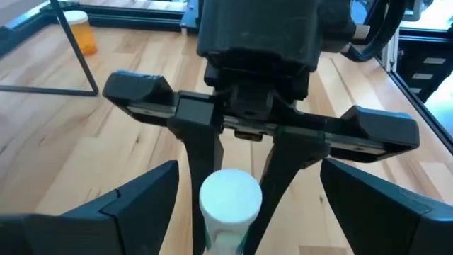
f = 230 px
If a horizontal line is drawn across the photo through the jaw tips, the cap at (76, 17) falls above it.
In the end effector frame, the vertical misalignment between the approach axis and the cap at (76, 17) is 0.104m up.
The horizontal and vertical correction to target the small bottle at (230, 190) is 0.009m left and 0.000m down.
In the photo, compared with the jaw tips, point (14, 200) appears lower.
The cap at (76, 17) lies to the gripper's left.
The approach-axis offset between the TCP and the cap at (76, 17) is 0.335m.
